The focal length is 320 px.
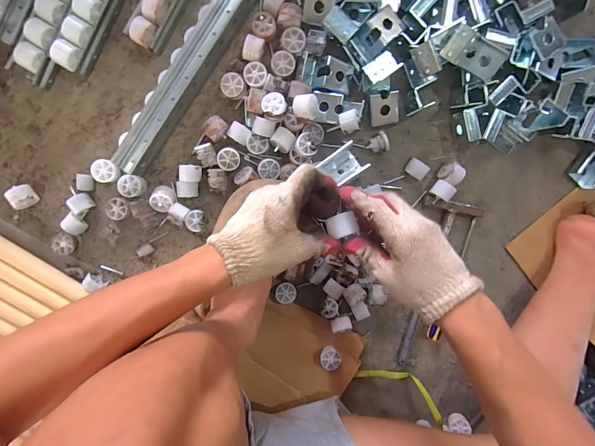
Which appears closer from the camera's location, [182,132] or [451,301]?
[451,301]

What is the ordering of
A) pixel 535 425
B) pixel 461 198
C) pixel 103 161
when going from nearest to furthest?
pixel 535 425 → pixel 103 161 → pixel 461 198

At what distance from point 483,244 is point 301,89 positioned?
41.1cm

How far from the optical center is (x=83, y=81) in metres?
0.483

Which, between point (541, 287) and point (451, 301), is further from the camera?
point (541, 287)

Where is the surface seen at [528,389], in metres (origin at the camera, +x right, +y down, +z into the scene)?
(0.197, 0.142, 0.271)

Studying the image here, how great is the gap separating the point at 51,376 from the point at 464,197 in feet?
1.924

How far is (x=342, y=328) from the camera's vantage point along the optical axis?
21.23 inches

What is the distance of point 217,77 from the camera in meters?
0.497

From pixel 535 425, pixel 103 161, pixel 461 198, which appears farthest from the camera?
pixel 461 198

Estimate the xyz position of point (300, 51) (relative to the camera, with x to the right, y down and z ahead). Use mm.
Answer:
(5, -256, 474)

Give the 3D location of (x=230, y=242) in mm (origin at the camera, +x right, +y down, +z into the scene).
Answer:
(-65, 18, 306)

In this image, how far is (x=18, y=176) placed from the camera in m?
0.502

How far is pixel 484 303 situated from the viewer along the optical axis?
30.3 cm

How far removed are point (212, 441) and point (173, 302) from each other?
120 mm

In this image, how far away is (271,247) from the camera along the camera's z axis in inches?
12.06

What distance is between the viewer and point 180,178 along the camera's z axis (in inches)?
19.63

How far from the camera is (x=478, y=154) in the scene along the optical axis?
0.533 meters

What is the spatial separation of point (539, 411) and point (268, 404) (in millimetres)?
410

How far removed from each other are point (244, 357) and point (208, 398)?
34.3 cm

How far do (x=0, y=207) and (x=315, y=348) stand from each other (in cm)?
56.9

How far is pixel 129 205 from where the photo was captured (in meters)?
0.492

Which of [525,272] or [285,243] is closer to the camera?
[285,243]
